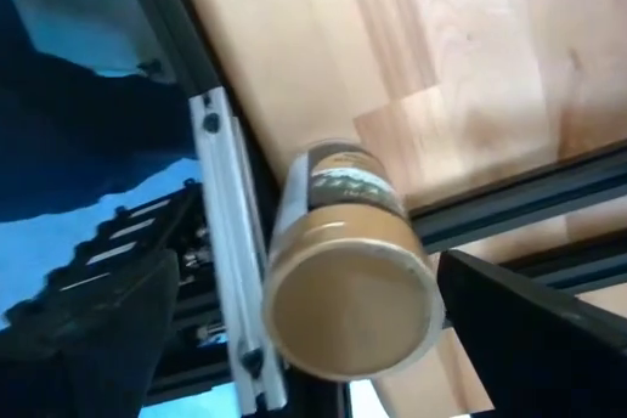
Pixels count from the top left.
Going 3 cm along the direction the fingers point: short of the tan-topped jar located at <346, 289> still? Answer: No.
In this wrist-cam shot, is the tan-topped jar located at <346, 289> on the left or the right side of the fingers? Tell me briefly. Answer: The answer is right.
